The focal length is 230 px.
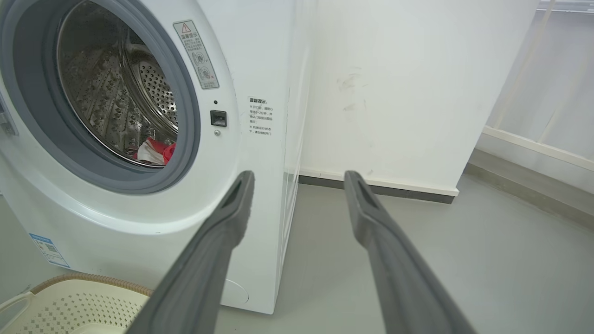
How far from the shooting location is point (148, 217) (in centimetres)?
44.1

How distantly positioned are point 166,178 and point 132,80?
0.484 meters

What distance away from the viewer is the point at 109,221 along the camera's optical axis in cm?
44.9

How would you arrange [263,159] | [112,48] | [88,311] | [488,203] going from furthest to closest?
[488,203]
[112,48]
[88,311]
[263,159]

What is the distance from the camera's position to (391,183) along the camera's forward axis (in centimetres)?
97.8

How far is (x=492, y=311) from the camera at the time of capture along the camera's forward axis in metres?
0.586

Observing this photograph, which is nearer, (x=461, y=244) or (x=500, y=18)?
(x=500, y=18)

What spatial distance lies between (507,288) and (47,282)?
115.1 cm

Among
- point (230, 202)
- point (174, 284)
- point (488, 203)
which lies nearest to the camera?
point (174, 284)

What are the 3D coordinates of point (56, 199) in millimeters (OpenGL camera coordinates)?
(-476, -70, -433)

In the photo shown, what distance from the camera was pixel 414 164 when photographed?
92.6 centimetres

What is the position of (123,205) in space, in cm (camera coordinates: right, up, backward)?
(-33.5, -8.1, -43.7)

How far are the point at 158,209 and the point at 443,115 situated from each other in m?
0.930

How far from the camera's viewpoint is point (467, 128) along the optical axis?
2.716 ft

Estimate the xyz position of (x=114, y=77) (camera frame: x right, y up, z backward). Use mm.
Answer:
(-506, 244, -624)

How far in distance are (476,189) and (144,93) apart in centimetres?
148.9

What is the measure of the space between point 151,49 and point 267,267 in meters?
0.403

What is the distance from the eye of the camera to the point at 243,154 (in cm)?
32.2

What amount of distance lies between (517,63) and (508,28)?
647 mm

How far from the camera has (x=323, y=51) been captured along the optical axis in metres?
0.797

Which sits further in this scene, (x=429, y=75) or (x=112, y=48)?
(x=429, y=75)

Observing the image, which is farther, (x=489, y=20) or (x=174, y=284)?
(x=489, y=20)

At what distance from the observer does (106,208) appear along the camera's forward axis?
0.448m
